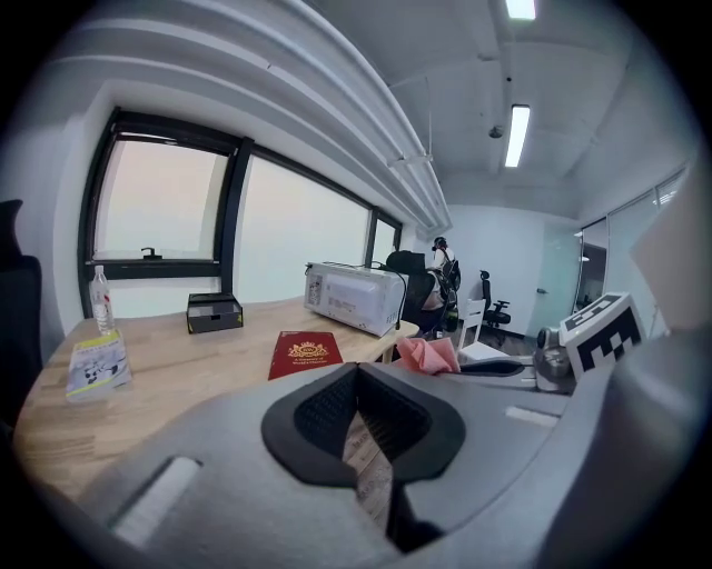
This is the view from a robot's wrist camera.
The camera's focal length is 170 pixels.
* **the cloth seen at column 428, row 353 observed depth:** 158 mm
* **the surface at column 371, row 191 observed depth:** 1703 mm
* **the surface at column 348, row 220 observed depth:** 1919 mm
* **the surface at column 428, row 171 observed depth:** 1439 mm
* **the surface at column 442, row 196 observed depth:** 1959 mm
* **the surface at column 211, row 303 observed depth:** 569 mm
